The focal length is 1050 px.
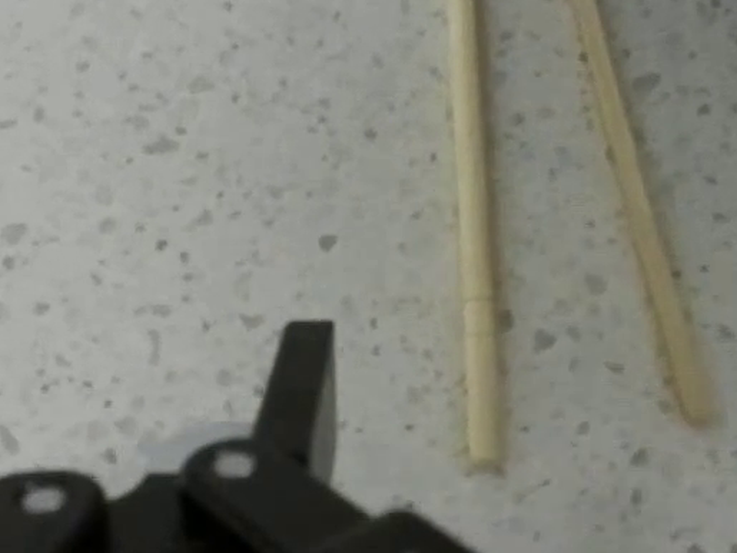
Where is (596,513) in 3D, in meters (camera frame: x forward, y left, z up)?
(0.193, -0.042, -0.044)

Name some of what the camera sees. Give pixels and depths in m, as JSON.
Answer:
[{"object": "thin pale wooden stick", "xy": [468, 106], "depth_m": 0.200}]

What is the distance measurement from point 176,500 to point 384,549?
0.03 meters

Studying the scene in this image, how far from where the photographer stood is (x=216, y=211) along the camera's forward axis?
0.642 feet

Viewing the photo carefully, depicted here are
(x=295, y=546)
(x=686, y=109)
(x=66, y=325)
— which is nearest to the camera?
(x=295, y=546)

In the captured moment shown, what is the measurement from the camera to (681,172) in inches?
8.14

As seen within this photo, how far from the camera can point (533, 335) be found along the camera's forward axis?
0.20 metres

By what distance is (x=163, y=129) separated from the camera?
198mm

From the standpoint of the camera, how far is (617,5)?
21.2 cm

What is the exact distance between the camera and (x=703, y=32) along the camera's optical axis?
0.699 ft

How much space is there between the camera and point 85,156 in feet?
0.64

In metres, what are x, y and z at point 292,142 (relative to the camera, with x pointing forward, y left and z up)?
(0.200, 0.014, 0.025)

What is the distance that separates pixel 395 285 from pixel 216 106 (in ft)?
0.16

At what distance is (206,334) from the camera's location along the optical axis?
19.1cm

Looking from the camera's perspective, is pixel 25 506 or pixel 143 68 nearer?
pixel 25 506

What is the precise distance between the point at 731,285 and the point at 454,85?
6.7cm

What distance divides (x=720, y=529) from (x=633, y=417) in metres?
0.03

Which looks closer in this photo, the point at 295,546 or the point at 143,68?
the point at 295,546
